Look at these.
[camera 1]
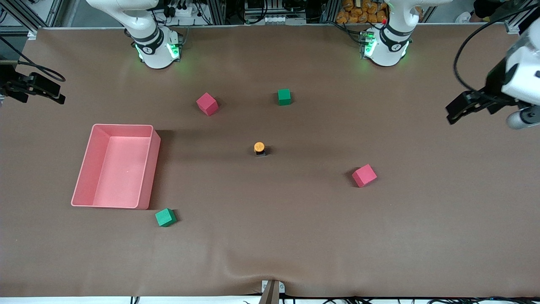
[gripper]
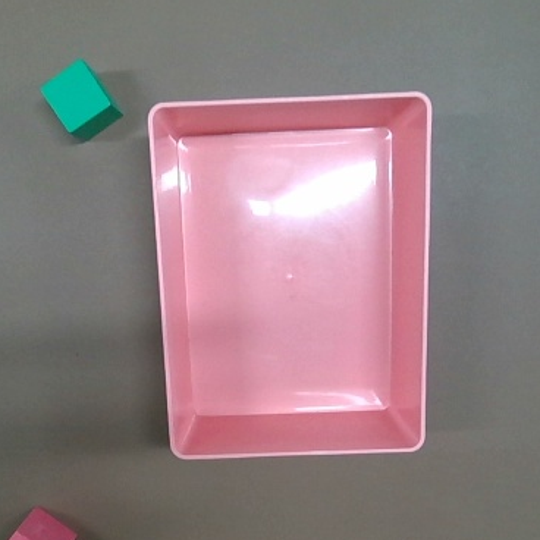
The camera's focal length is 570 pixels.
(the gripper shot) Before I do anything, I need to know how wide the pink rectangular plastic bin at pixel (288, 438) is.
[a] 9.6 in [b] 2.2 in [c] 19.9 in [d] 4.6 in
a
